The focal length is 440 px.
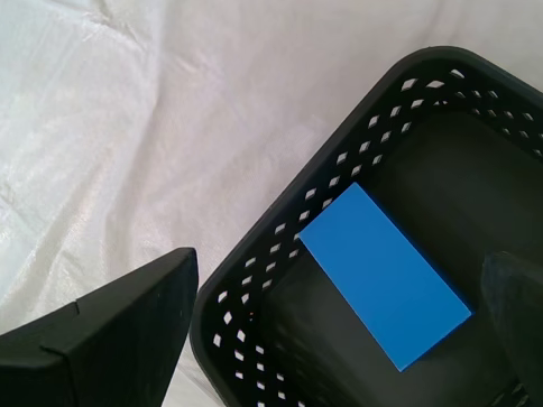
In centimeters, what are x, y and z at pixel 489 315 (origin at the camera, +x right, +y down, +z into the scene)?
(10.9, 5.6, 21.1)

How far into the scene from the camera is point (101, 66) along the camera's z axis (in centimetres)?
37.5

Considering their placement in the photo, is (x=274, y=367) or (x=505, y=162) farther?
(x=274, y=367)

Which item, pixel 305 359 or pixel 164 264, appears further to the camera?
pixel 305 359

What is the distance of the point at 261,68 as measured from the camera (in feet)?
0.988

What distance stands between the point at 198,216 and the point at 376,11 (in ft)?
0.590

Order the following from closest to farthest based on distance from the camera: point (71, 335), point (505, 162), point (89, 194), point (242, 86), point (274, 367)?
point (71, 335)
point (505, 162)
point (274, 367)
point (242, 86)
point (89, 194)

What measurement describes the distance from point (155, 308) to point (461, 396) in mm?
187

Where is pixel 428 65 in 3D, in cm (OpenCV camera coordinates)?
(7.2, -6.3, 19.2)

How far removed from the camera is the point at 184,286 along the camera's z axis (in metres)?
0.098

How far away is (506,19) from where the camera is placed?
0.231 metres

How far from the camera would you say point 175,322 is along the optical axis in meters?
0.094

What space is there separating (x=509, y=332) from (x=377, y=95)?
0.131 meters

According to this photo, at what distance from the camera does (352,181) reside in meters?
0.237

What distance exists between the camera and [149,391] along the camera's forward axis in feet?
0.276

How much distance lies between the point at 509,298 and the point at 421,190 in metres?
0.153

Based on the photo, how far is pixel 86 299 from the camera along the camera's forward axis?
0.254 ft

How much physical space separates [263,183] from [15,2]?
353mm

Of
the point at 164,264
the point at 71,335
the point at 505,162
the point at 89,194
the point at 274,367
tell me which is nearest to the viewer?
the point at 71,335

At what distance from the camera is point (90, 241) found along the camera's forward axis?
342 millimetres

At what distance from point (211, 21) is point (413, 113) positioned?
0.600 ft

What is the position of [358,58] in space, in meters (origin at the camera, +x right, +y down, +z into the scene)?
(0.055, -0.092, 0.270)
